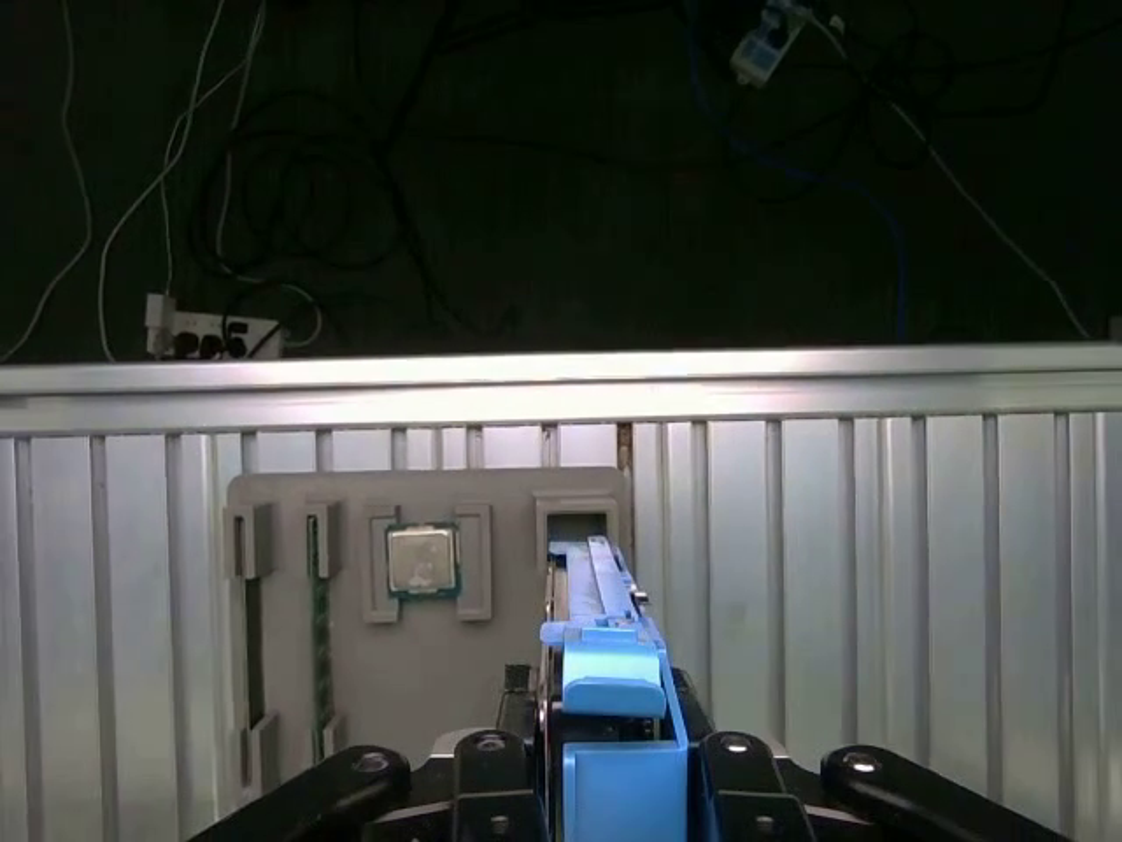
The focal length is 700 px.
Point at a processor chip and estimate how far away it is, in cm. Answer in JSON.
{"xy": [423, 551], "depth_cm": 34.9}
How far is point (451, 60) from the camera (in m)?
1.198
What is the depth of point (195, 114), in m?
1.195
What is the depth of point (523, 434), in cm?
37.0
